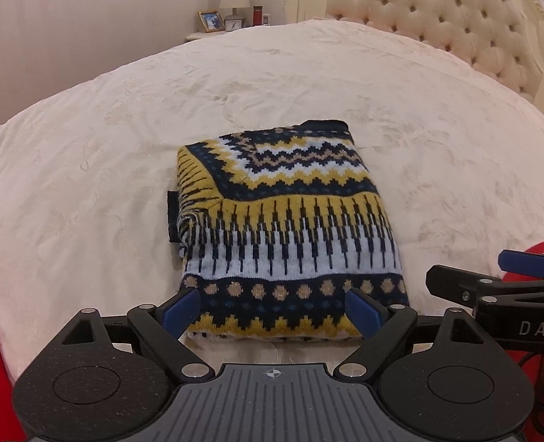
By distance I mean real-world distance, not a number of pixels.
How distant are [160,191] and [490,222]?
15.07 inches

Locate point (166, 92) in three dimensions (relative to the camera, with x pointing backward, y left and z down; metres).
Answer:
(-0.409, 0.189, -0.231)

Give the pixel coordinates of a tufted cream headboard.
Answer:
(455, 35)

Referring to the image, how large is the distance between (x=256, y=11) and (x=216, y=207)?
1.727 metres

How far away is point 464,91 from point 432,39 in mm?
618

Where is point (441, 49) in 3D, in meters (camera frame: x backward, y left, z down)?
(-0.951, -0.880, -0.908)

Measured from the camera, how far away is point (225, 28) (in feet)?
4.505

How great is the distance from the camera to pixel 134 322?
0.258 ft

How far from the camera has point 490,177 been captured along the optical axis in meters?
0.319

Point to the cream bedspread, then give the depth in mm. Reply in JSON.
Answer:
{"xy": [97, 153], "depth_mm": 282}

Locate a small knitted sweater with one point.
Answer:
[287, 228]

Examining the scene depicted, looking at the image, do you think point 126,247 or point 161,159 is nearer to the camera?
point 126,247

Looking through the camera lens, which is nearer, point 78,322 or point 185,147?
point 78,322

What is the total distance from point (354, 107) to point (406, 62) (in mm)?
677

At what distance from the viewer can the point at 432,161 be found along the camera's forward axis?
0.317 metres

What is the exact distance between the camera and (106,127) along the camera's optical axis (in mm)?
326

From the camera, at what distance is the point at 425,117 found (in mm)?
429

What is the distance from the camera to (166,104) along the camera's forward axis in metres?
0.376

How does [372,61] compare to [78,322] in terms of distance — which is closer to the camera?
[78,322]

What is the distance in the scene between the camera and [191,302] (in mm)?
120

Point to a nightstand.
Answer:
[219,32]
